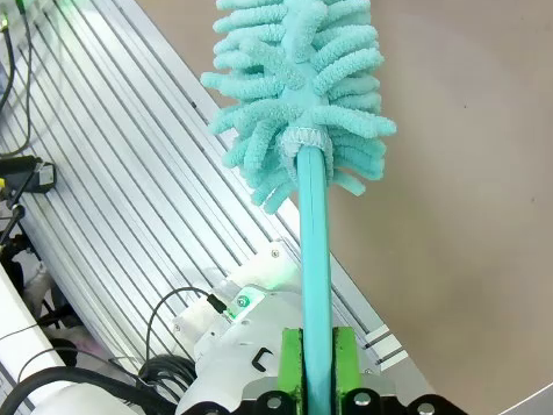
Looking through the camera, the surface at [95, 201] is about 68.2 centimeters away.
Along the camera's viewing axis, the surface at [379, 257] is 38.8 centimeters out.
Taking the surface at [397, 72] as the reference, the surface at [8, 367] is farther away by 32.4 centimeters.
